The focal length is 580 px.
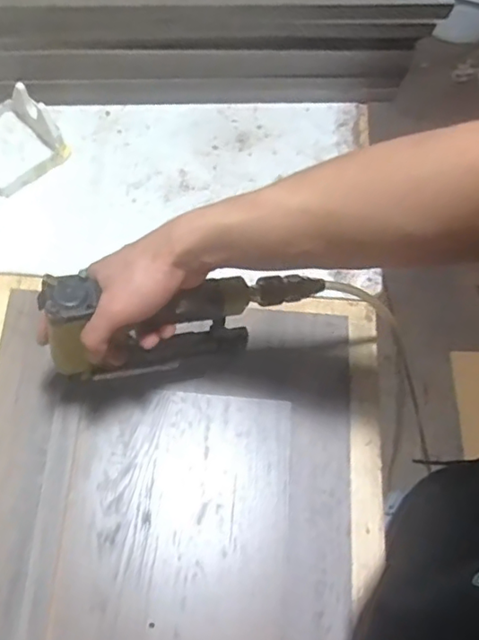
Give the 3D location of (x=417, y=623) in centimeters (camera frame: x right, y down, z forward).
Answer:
(11.8, 20.6, 38.9)

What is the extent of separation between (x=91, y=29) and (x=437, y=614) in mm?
659

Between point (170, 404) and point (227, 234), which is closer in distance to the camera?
point (227, 234)

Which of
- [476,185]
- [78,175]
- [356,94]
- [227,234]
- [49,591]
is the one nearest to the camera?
[476,185]

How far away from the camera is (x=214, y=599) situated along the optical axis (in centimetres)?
48.6

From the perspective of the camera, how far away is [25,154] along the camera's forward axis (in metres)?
0.71

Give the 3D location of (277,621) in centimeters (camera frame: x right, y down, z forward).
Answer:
(3.3, 26.9, 49.3)

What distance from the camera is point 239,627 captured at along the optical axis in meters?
0.48

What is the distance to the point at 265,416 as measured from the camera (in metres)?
0.57

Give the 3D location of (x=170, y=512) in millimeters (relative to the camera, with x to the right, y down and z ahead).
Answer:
(-64, 181, 512)

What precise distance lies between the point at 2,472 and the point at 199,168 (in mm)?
424

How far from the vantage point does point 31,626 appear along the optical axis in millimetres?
444

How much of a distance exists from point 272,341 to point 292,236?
22.7cm

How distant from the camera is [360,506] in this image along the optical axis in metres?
0.56

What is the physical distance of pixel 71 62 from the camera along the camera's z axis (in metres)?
0.71

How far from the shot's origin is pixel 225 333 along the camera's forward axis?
56.2 cm

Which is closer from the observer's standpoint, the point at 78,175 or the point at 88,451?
the point at 88,451

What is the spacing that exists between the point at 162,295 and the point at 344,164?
0.15 meters

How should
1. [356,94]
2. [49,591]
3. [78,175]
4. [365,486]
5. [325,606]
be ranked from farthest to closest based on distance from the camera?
1. [356,94]
2. [78,175]
3. [365,486]
4. [325,606]
5. [49,591]

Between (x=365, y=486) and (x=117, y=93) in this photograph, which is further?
(x=117, y=93)

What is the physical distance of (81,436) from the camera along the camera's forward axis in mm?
530

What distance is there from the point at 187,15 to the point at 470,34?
5.848 feet

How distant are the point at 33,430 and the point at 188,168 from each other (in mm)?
366
